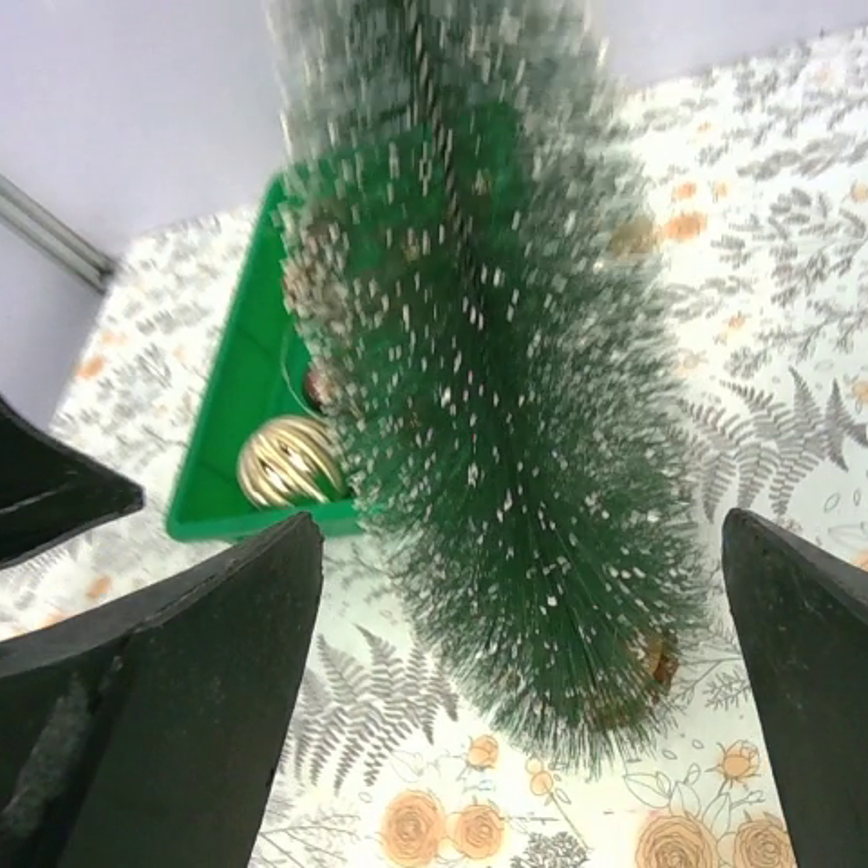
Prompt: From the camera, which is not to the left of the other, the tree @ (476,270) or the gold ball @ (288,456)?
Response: the tree

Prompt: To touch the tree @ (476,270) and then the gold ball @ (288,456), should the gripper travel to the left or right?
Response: left

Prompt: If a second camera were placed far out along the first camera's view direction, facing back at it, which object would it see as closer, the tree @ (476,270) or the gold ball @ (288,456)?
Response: the gold ball

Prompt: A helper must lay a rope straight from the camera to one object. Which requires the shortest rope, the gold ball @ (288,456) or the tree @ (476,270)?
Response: the tree

